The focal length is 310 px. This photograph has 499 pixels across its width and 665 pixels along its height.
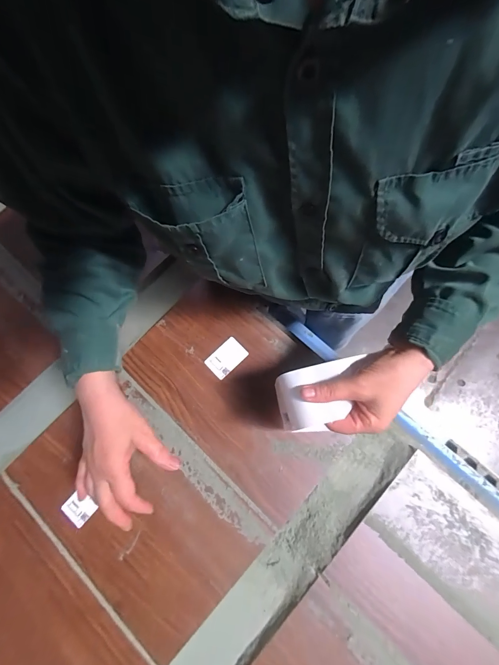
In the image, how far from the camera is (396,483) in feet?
1.393

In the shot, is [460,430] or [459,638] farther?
[460,430]

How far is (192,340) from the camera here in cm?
49.2

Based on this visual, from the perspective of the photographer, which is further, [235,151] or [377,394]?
[377,394]

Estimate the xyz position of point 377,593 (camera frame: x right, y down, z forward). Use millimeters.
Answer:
(166, 340, 386)

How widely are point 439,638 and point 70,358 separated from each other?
1.842 ft

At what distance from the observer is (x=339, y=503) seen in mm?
432

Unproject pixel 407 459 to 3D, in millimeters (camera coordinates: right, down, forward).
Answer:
(230, 184, 439)

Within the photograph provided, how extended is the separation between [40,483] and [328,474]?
42.5cm

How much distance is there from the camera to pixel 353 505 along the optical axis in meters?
0.431

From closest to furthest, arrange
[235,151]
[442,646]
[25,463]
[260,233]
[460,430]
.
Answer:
[235,151] → [260,233] → [442,646] → [25,463] → [460,430]

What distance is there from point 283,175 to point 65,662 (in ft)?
2.025

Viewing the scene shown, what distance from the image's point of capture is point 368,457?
0.453 metres

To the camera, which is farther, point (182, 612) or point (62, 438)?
point (62, 438)

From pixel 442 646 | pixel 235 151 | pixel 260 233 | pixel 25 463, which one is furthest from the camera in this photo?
pixel 25 463

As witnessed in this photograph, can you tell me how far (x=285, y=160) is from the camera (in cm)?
22.0

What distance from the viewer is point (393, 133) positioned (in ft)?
0.651

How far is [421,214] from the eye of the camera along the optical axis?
23.6 centimetres

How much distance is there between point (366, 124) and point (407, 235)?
96 millimetres

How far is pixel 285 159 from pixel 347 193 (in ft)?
0.176

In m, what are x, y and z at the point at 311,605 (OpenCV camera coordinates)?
(0.081, 0.357, 0.388)

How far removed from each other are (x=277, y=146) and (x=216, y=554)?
47.9 cm

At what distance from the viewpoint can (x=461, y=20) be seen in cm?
15.5
